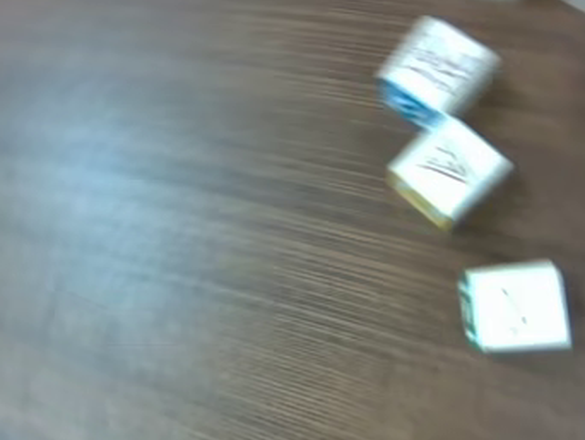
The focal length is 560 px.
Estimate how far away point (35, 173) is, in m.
0.305
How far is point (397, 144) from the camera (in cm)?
25.1
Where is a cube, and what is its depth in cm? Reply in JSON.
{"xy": [510, 293], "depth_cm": 20.6}
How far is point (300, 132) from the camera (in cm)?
26.4
